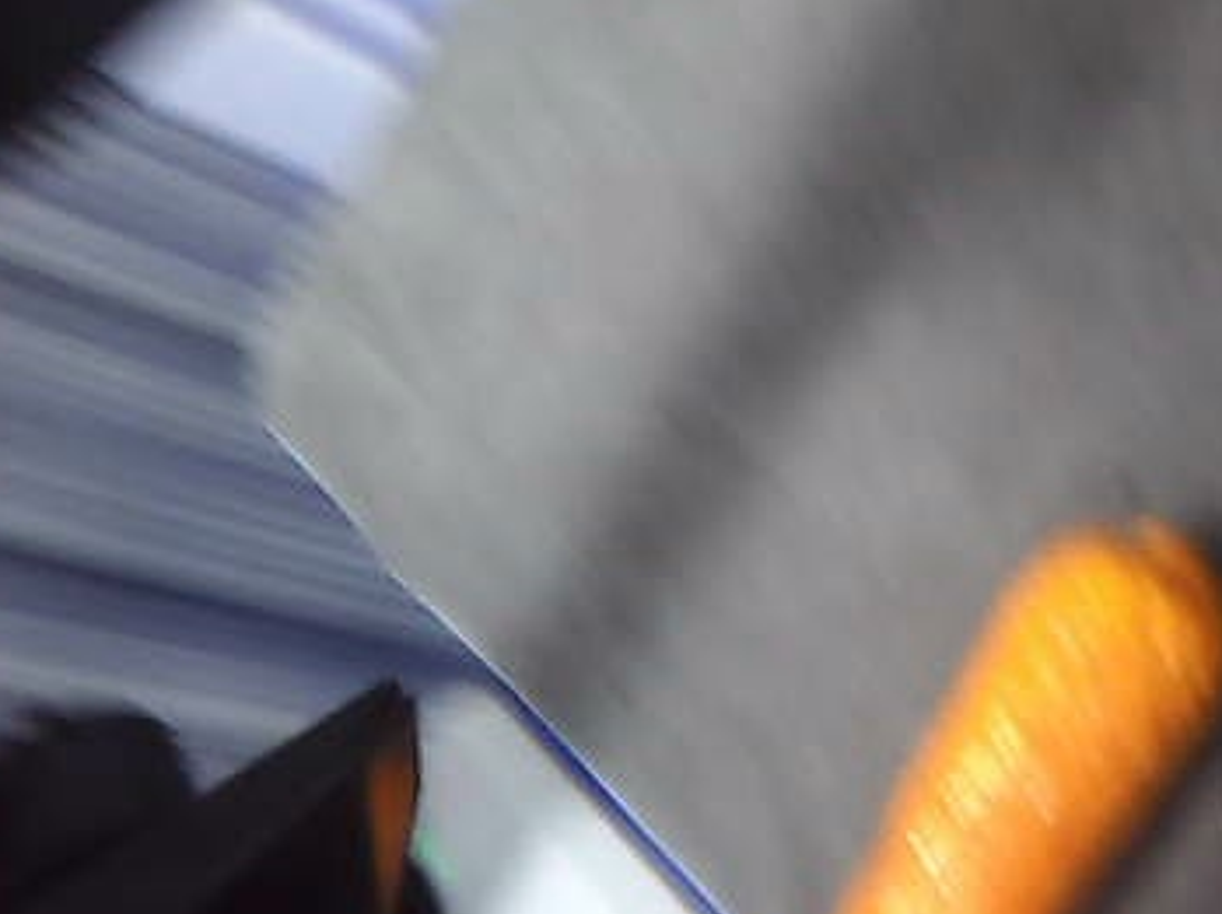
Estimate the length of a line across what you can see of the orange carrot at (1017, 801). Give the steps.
Real span ~ 5.1 cm
Endpoints: (920, 749), (1126, 860)
Span in pixels = sqrt((1126 - 920)**2 + (860 - 749)**2) = 234 px
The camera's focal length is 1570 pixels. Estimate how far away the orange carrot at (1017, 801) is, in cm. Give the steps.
Depth = focal length * real span / span in pixels = 1570 * 5.1 / 234 = 34.2 cm
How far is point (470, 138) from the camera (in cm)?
67.5
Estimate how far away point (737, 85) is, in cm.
55.6
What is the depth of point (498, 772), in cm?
51.5
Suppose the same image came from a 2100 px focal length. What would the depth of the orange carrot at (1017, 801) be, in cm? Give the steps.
Depth = focal length * real span / span in pixels = 2100 * 5.1 / 234 = 45.8 cm
